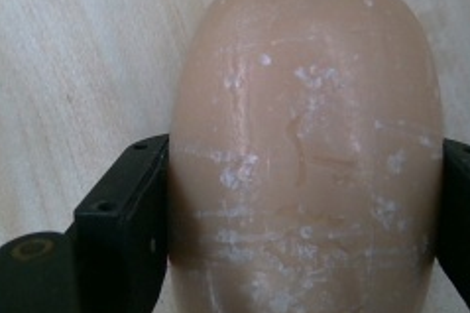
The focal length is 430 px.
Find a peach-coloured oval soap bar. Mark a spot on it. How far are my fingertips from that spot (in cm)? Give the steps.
Where the fingertips would meet: at (290, 156), depth ≈ 11.2 cm
Peach-coloured oval soap bar: at (307, 138), depth ≈ 7.0 cm
Forward = object depth - fingertip depth = 7.0 - 11.2 = -4.2 cm
Right of the fingertips ≈ 0.0 cm
Down from the fingertips ≈ -0.5 cm
Distance = √(forward² + right² + down²) = √((-4.2)² + 0.0² + (-0.5)²) = 4.2 cm
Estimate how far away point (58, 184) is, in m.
0.109
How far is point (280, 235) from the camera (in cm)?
6.9
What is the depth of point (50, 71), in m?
0.108
